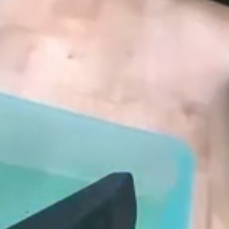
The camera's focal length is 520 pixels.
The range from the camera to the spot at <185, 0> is 67.9 centimeters.
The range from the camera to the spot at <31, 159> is 45.0 centimeters.
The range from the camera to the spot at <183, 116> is 53.3 centimeters.
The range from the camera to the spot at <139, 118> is 51.8 centimeters.
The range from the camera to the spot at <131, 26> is 61.4 centimeters.
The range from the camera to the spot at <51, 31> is 57.4 centimeters.
